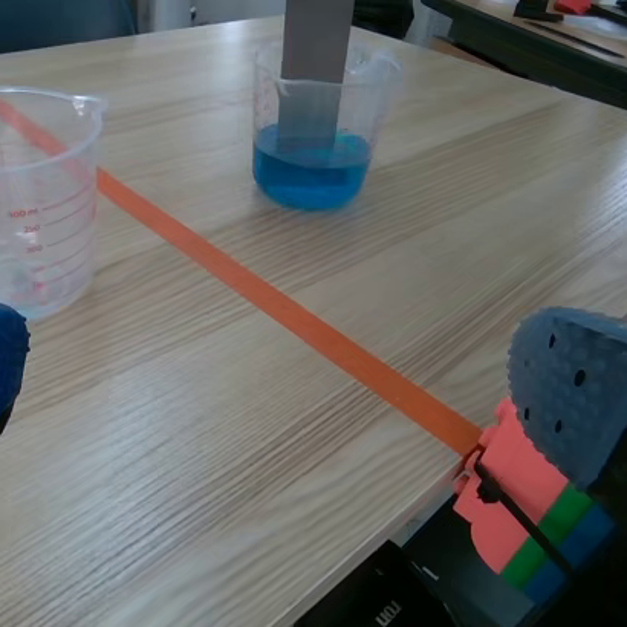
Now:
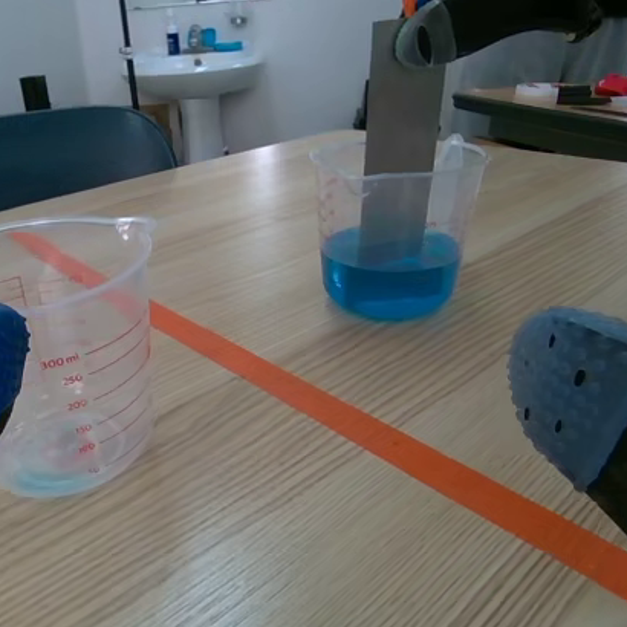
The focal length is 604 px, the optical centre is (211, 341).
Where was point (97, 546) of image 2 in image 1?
[43, 359]
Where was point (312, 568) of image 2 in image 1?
[203, 385]
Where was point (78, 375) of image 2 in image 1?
[35, 226]
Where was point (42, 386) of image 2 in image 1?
[3, 233]
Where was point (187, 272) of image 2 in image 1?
[135, 146]
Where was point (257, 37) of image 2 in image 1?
out of view
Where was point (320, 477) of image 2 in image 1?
[220, 326]
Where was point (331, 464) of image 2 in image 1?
[231, 317]
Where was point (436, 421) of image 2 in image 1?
[319, 293]
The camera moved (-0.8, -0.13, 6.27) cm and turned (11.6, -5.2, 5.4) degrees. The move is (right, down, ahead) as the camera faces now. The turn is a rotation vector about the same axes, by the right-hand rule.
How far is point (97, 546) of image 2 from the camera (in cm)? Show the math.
Same point in image 1: (43, 359)
Lens distortion: small
Corrected for the turn = (43, 359) rotated by (-11.6, 5.2, -5.4) degrees = (105, 496)
Parallax in y = 496 − 546 = -50 px
Pixels from centre = 496 − 341 = 155 px
Depth = (focal length × move down − pixels from centre × move ahead) / parallax = (604 × (-0.13) − 155 × 6.27) / (-50) = (-78.52 − 971.85) / (-50) = -1050.37 / (-50) = 21.0 cm
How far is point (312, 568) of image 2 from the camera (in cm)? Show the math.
Same point in image 1: (203, 385)
Lens distortion: small
Corrected for the turn = (203, 385) rotated by (-11.6, 5.2, -5.4) degrees = (269, 510)
Parallax in y = 510 − 568 = -58 px
Pixels from centre = 510 − 341 = 169 px
Depth = (focal length × move down − pixels from centre × move ahead) / parallax = (604 × (-0.13) − 169 × 6.27) / (-58) = (-78.52 − 1059.63) / (-58) = -1138.15 / (-58) = 19.6 cm
